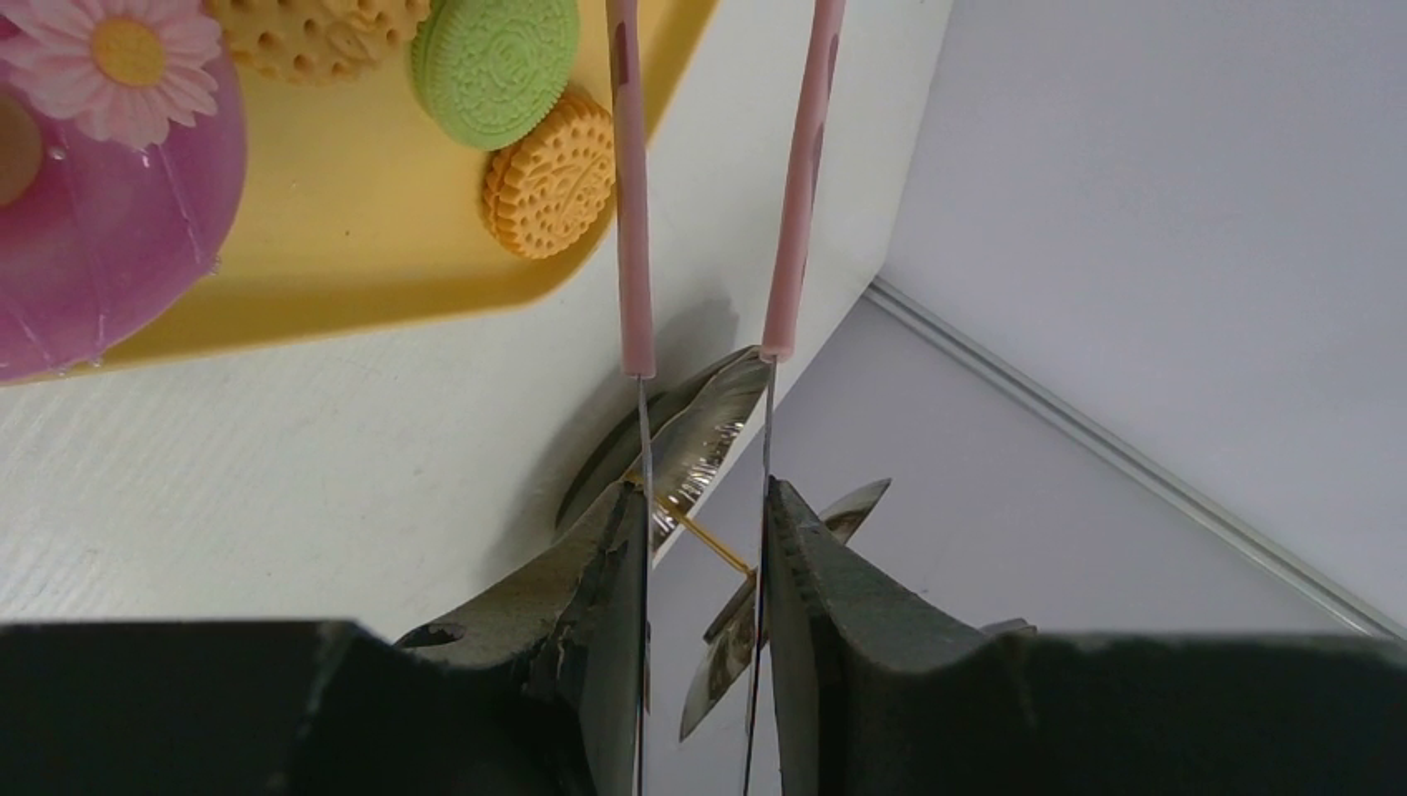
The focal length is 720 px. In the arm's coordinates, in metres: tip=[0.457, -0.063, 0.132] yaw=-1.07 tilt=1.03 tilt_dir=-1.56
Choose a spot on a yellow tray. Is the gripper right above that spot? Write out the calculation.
Yellow tray: pixel (359, 252)
Going straight down, the gripper lands at: (342, 243)
Offset right in the image ≈ 0.001 m
Offset up in the image ≈ -0.005 m
Image right, in the arm's axes = (cos(yaw), sin(yaw)) = (cos(-1.07), sin(-1.07)) = (0.480, -0.877)
Image up, in the arm's axes = (-sin(yaw), cos(yaw)) = (0.877, 0.480)
Move = offset right * image right + offset up * image up = 0.001 * (0.480, -0.877) + (-0.005) * (0.877, 0.480) = (-0.004, -0.003) m
Goal = tip + move = (0.457, -0.063) + (-0.004, -0.003) = (0.453, -0.066) m
Length of the move = sqrt((-0.004)^2 + (-0.003)^2) = 0.005 m
Lined up (within 0.02 m)? 0.005 < 0.02, so yes
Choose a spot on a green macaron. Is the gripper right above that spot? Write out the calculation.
Green macaron: pixel (495, 45)
Going straight down, the gripper lands at: (342, 243)
Offset right in the image ≈ 0.052 m
Offset up in the image ≈ 0.022 m
Image right, in the arm's axes = (cos(yaw), sin(yaw)) = (cos(-1.07), sin(-1.07)) = (0.480, -0.877)
Image up, in the arm's axes = (-sin(yaw), cos(yaw)) = (0.877, 0.480)
Move = offset right * image right + offset up * image up = 0.052 * (0.480, -0.877) + 0.022 * (0.877, 0.480) = (0.044, -0.035) m
Goal = tip + move = (0.457, -0.063) + (0.044, -0.035) = (0.501, -0.098) m
Length of the move = sqrt(0.044^2 + (-0.035)^2) = 0.056 m
Lined up (within 0.02 m)? 0.056 >= 0.02, so no
